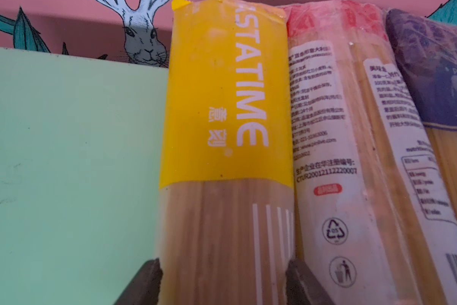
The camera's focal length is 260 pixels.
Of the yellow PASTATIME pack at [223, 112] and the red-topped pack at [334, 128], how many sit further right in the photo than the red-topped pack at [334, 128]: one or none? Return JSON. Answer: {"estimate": "none"}
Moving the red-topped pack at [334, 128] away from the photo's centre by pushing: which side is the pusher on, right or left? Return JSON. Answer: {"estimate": "left"}
